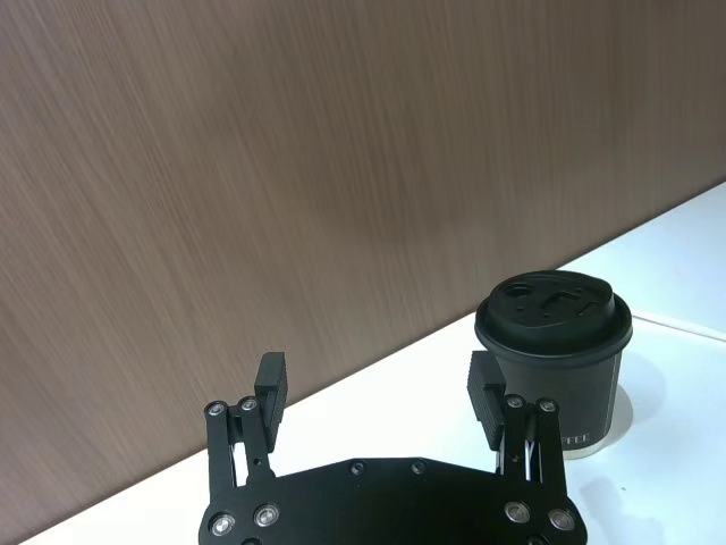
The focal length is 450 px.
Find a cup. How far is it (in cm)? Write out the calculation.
Location: (556, 328)
Edge pixels: (503, 282), (614, 396)
Apparent size = √((614 − 503)² + (396 − 282)²) = 159 px
Real size ≈ 9.5 cm
Distance from the camera = focal length × real size ÷ apparent size = 450 × 9.5 ÷ 159 = 26.9 cm
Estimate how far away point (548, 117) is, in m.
0.450
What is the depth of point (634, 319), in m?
0.402
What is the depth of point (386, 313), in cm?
44.1
